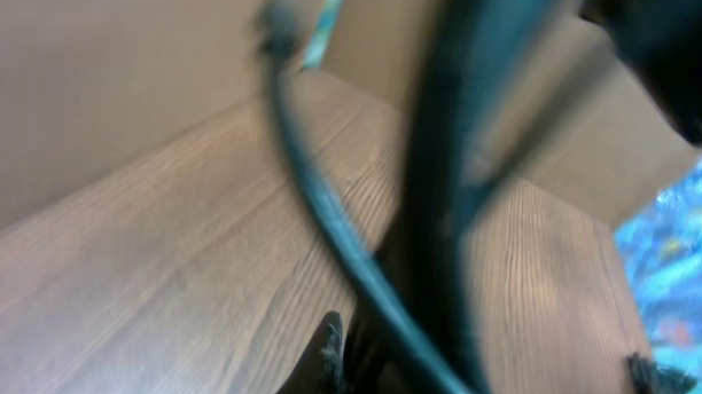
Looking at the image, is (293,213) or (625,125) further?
(625,125)

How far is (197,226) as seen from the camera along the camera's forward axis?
45.2 cm

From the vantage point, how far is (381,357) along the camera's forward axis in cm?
6.8

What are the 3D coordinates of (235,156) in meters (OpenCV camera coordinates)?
(-0.174, -0.062, 0.569)

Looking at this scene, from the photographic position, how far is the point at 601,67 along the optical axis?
0.708m

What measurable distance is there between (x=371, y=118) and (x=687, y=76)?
73.6 cm

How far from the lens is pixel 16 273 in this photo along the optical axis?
1.127ft

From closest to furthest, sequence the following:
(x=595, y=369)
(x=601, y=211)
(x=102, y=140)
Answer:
(x=102, y=140) < (x=595, y=369) < (x=601, y=211)

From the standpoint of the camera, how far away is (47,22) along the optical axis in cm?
31.7

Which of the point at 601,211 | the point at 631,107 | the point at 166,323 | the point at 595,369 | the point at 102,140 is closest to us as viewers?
the point at 166,323

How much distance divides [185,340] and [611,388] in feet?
1.778

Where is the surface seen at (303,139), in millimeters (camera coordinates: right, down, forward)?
(-84, -103, 667)

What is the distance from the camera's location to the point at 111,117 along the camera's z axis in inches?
16.84

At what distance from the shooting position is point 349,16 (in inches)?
33.37

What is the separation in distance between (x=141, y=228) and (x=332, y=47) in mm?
643

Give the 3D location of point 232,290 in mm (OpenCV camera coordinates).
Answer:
(-128, 101, 405)

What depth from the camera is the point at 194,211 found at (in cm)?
46.6

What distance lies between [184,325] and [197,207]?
161 mm

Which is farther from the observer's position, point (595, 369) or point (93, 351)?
point (595, 369)

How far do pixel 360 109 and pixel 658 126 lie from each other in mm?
600

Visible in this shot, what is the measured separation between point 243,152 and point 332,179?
0.144 metres

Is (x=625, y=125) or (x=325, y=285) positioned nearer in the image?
(x=325, y=285)

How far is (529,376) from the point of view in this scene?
0.457 m
